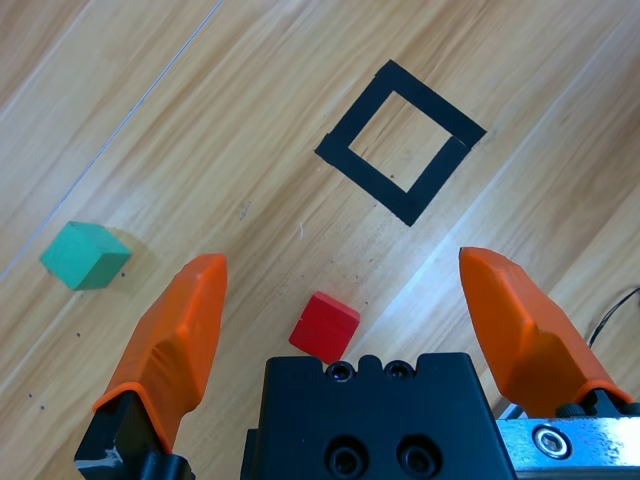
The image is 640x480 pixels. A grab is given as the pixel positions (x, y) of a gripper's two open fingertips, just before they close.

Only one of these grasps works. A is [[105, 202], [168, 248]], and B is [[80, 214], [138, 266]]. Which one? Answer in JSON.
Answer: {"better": "B", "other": "misses"}

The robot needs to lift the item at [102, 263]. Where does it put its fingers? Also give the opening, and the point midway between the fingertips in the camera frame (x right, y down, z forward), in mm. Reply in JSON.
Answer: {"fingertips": [[60, 291], [130, 219]], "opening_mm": 88, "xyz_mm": [-192, 11, 336]}

